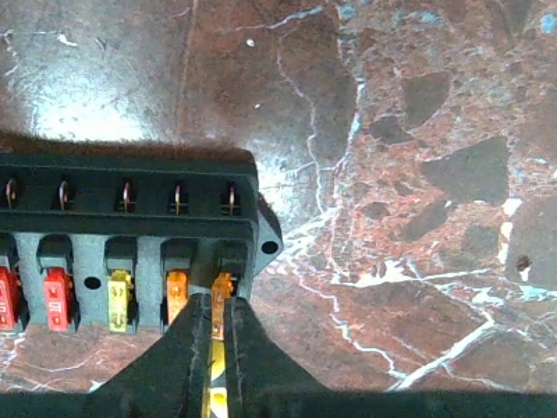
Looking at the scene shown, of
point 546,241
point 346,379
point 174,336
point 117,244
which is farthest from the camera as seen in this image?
point 346,379

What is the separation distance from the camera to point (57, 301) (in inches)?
5.55

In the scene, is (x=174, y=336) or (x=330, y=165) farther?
(x=330, y=165)

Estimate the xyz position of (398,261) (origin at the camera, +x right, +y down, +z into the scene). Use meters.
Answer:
(0.041, 0.018, 0.193)

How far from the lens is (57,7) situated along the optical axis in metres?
0.133

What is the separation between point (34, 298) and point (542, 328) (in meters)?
0.188

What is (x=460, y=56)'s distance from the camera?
6.09 inches

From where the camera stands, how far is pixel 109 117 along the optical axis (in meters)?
0.151

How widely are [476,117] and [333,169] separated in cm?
4.3

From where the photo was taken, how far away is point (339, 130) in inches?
6.40

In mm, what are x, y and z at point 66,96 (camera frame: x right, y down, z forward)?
(-58, -31, 146)

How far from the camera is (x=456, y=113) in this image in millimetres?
164

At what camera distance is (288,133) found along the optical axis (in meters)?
0.161

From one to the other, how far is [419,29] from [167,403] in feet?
0.387

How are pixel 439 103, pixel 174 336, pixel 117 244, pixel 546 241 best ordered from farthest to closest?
1. pixel 546 241
2. pixel 439 103
3. pixel 117 244
4. pixel 174 336

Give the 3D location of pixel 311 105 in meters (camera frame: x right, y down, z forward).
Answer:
(0.009, -0.029, 0.157)

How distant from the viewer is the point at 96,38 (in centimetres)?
13.9

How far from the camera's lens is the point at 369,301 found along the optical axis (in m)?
0.202

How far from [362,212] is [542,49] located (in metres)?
0.066

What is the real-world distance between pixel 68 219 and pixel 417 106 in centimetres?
10.2

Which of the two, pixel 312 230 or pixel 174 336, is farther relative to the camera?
pixel 312 230

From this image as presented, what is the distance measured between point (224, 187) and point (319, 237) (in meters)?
0.041

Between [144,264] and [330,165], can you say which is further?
[330,165]
